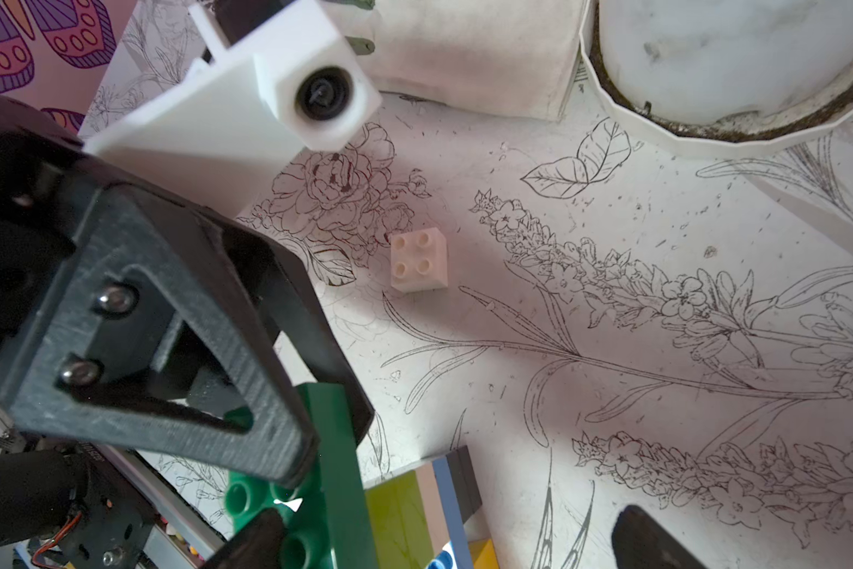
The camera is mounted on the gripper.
Side to side, the width of the white lego brick at pixel column 416, row 248 is about 0.036 m.
